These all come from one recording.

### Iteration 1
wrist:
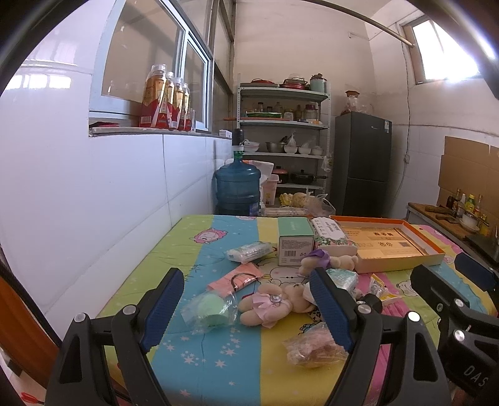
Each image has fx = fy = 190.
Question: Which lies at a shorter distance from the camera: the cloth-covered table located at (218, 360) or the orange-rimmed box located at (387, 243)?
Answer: the cloth-covered table

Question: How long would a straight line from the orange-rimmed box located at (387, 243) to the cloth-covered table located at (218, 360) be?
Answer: 47.6 cm


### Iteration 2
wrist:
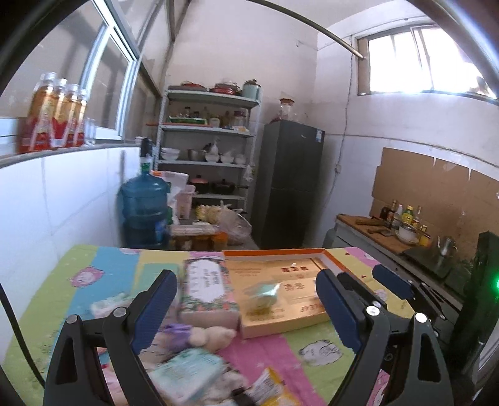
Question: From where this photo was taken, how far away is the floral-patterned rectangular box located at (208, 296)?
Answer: 26.1 cm

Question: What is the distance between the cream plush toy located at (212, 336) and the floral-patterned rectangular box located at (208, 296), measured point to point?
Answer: 6.9 cm

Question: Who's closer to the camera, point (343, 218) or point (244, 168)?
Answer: point (343, 218)


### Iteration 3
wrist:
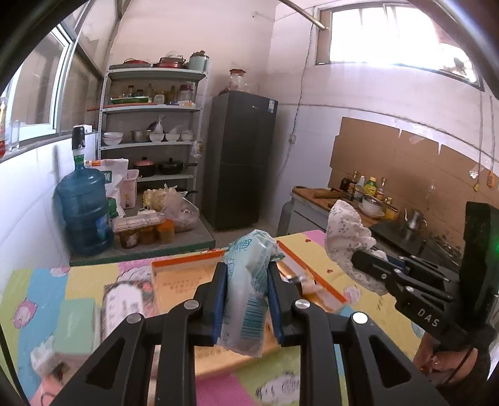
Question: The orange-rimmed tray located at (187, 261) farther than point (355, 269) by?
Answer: 20.4 cm

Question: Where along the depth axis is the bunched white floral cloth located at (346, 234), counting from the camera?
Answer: 15.4 cm

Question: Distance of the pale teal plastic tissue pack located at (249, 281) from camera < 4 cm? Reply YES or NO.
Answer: NO

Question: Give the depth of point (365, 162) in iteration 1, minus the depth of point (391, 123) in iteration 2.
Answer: 48.8 cm

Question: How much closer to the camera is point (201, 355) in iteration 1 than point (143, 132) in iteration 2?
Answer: 145.3 cm

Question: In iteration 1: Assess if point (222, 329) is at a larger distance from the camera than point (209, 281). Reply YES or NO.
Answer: NO

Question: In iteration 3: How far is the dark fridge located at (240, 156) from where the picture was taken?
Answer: 183.6 cm

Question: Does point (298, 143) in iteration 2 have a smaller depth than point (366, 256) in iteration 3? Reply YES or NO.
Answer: NO

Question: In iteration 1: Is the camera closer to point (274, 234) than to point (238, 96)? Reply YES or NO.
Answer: YES

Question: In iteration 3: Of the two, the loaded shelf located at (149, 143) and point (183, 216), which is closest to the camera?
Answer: point (183, 216)

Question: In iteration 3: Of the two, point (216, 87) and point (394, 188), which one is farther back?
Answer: point (216, 87)

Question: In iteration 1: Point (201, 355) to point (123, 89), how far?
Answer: 56.6 cm

